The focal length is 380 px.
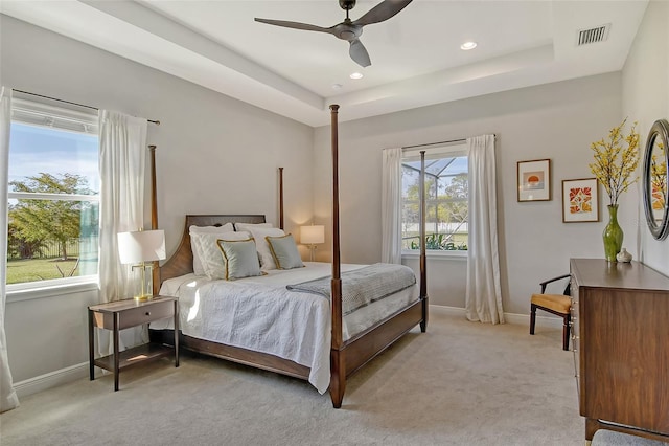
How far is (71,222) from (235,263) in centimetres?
138

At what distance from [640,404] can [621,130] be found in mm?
3054

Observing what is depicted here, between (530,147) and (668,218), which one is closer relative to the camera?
(668,218)

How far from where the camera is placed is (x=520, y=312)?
451 centimetres

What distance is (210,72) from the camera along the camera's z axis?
3857 mm

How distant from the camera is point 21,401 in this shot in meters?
2.68

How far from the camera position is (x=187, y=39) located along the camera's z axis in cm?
333

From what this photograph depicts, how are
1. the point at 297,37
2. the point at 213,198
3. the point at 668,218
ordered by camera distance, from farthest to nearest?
the point at 213,198 → the point at 297,37 → the point at 668,218

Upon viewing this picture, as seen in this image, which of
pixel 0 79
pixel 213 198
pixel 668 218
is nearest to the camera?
pixel 668 218

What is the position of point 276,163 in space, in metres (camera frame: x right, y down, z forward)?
(-0.81, -0.83, 5.31)

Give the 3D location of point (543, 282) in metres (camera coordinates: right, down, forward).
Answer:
(2.39, 0.68, 4.34)

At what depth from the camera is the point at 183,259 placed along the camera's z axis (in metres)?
3.89

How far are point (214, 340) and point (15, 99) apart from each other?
2336mm

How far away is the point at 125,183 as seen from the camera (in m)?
3.39

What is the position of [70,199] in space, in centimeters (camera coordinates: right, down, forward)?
(-220, -20, 315)

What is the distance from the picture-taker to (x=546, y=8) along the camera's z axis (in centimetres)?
307

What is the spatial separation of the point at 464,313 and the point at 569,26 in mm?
3289

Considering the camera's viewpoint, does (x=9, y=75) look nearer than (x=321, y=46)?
Yes

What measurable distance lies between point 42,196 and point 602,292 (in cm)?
385

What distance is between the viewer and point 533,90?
4387mm

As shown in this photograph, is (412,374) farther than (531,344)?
No

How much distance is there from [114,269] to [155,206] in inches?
26.9

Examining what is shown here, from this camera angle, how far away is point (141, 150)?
3.52 meters
